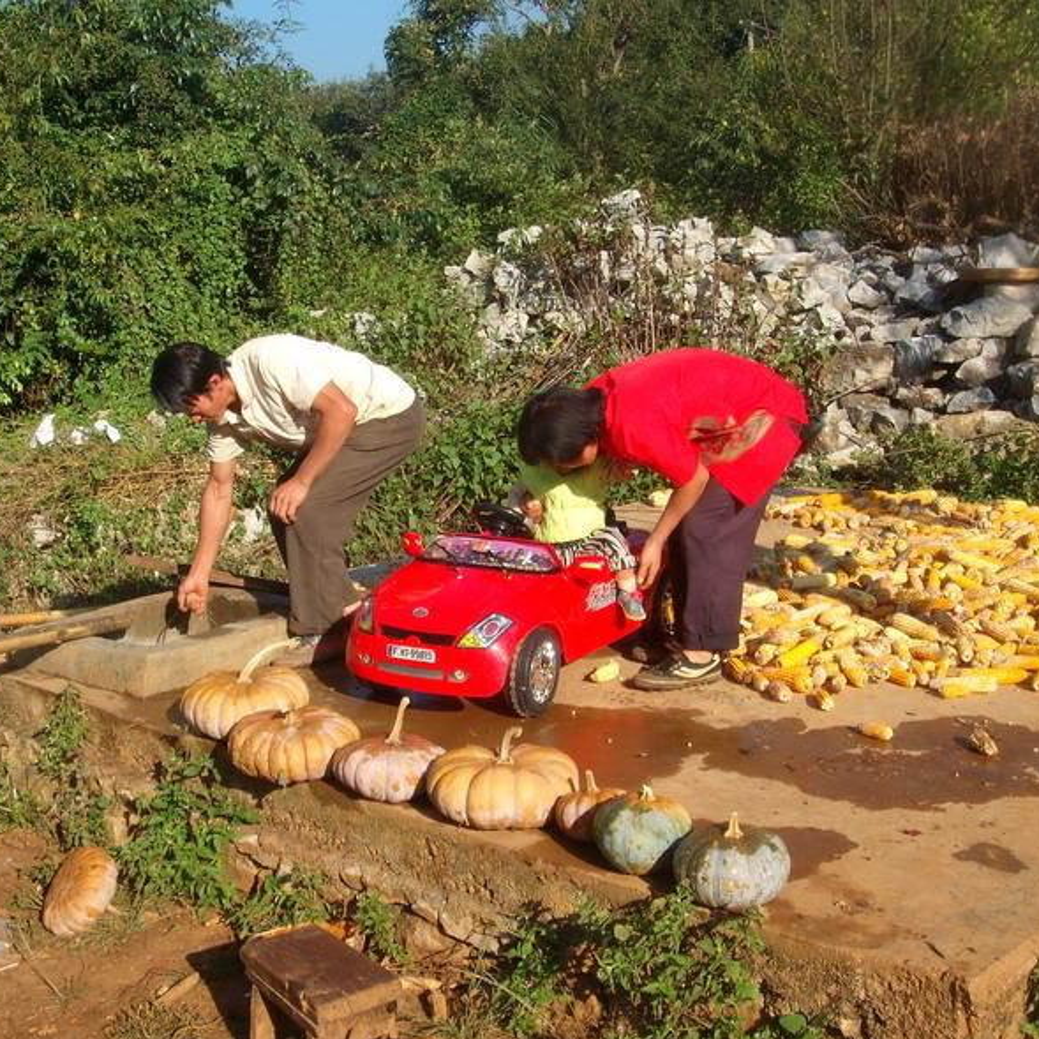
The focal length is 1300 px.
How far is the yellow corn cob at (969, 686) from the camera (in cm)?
547.1
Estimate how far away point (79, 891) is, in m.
5.086
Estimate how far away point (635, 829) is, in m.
3.959
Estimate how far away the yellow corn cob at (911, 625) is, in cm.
614.6
